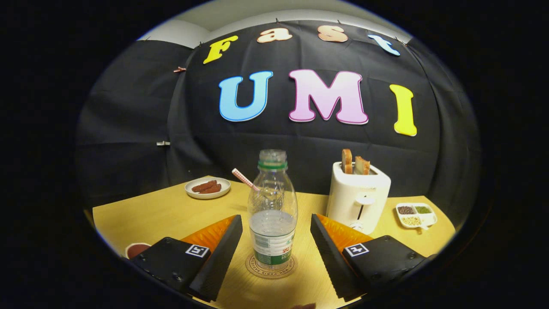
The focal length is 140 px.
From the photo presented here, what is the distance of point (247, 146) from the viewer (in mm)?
657

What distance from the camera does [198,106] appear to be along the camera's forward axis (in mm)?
738

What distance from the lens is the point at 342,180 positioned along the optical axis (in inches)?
8.96

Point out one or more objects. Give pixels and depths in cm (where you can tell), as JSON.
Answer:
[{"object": "round coaster", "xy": [271, 274]}, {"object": "yellow table", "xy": [167, 210], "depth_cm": 36.3}, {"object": "white toaster", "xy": [358, 195], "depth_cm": 20.2}, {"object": "clear plastic bottle", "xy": [272, 210]}, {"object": "red-and-white straw", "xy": [244, 178]}]

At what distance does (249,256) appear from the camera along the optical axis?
0.183 metres

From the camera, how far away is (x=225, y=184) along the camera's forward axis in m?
0.581

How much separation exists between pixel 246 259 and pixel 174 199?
1.599 feet

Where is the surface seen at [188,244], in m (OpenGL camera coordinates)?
(-0.063, -0.068, -0.065)

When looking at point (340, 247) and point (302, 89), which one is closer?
point (340, 247)

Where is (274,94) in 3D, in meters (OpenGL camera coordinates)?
(-0.016, 0.335, -0.566)

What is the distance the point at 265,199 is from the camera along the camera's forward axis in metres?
0.126

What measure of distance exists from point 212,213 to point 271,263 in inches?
11.26

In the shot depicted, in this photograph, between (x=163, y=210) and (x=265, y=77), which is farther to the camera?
(x=265, y=77)

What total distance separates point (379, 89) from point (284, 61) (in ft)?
1.521

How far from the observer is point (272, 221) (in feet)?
0.401

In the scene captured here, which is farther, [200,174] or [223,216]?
[200,174]

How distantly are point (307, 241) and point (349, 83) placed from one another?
0.639 metres

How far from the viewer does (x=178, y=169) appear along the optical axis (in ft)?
2.769
